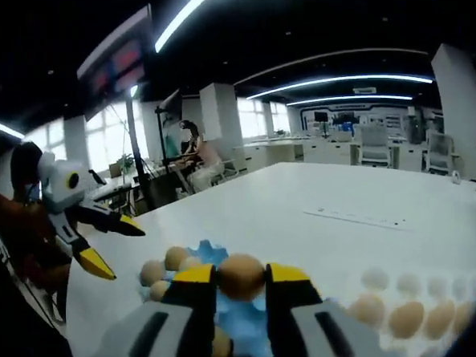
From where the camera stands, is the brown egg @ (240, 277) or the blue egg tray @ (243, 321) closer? The brown egg is closest.
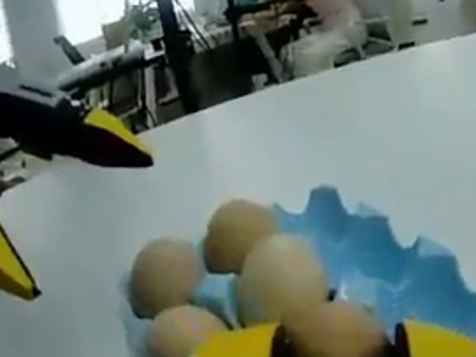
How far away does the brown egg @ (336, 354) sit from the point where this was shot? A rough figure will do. It's roughly 0.1 m from the lens.
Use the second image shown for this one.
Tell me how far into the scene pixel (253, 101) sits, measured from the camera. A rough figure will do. I'd estimate 0.6 m.
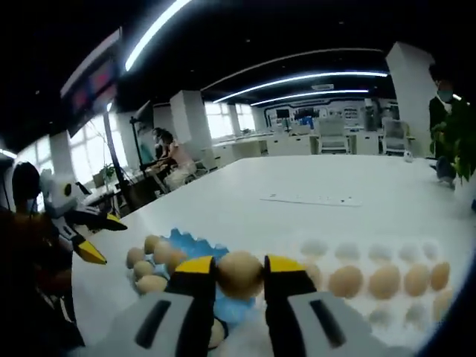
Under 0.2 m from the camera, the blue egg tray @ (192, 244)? no
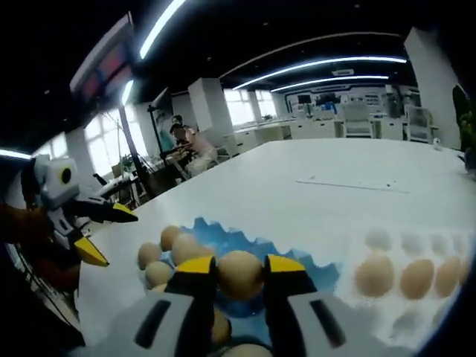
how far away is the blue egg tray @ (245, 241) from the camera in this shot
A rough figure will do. It's 0.2 m away.
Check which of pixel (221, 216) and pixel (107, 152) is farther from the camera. Pixel (107, 152), by depth.
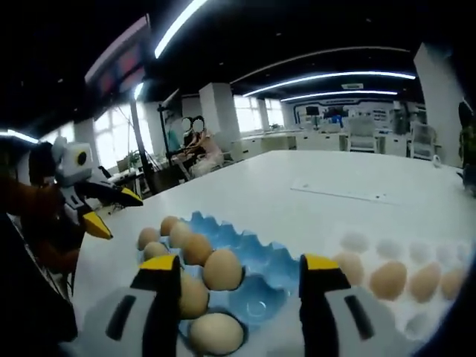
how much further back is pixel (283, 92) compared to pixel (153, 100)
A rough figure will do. Looks like 1.8 m.
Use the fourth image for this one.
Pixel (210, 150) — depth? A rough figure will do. Estimated at 2.2 m.
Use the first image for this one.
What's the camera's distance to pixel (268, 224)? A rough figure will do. It's roughly 0.4 m from the lens.
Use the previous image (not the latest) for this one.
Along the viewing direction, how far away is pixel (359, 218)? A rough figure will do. It's about 0.2 m away.
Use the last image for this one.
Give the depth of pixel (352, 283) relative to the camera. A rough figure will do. It's 0.1 m away.
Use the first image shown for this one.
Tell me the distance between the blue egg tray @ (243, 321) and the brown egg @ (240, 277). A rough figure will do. About 0.1 m apart.
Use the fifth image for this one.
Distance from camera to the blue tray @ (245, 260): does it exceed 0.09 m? yes
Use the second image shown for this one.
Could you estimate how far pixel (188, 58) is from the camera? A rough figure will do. Maybe 0.7 m.
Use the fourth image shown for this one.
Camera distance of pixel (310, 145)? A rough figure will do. Roughly 0.7 m from the viewpoint.
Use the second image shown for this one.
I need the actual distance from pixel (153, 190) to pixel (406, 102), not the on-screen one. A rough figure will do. Roughly 0.3 m in a straight line.
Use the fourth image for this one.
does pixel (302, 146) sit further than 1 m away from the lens no
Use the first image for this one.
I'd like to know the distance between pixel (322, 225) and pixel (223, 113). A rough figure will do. About 4.3 m, straight-line.
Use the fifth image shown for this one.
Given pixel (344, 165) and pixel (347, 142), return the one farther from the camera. My answer is pixel (347, 142).
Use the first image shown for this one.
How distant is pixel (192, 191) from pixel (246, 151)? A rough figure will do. It comes to 1.8 m.
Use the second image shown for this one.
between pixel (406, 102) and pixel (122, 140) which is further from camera Pixel (406, 102) is more distant.
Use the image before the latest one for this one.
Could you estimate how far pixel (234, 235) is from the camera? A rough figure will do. I'd say 0.2 m.
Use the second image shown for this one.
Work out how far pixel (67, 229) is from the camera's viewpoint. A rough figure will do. I'd say 0.3 m.
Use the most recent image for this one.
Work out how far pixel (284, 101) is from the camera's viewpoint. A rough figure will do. 5.7 m or so.
